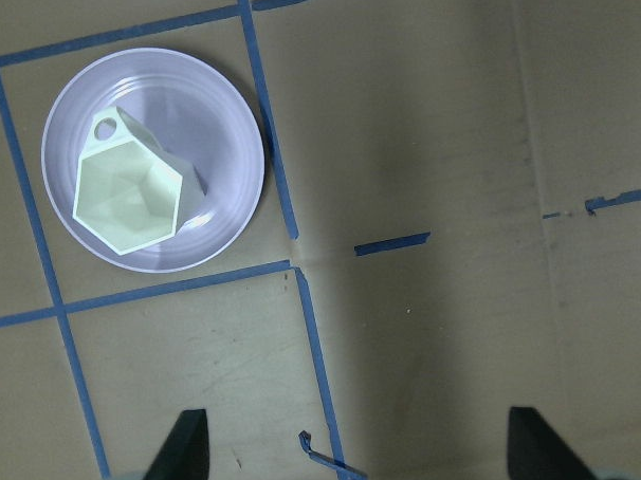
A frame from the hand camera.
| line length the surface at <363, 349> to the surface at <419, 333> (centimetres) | 6 |
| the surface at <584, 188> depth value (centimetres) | 46 |
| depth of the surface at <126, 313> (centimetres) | 48 |
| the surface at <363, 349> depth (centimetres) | 49 |
